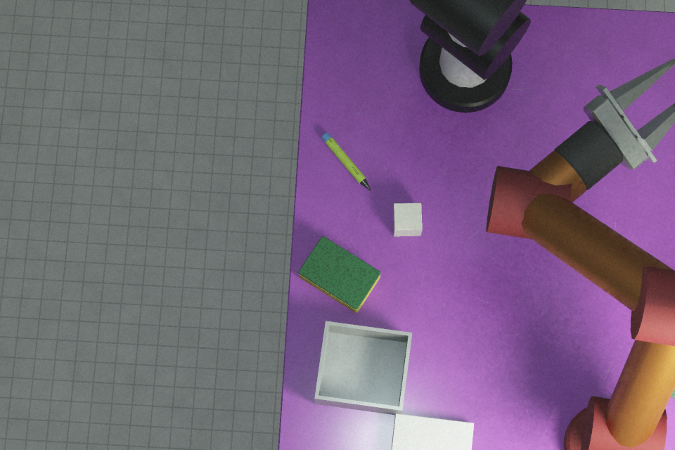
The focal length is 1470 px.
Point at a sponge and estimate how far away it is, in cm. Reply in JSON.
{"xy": [339, 274], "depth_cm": 213.5}
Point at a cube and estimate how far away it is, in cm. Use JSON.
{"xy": [407, 219], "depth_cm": 214.8}
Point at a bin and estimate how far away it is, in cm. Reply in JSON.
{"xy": [363, 368], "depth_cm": 213.3}
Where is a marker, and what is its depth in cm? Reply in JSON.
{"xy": [345, 160], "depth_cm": 219.8}
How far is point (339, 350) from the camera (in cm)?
213.9
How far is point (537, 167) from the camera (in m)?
1.908
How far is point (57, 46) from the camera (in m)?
3.172
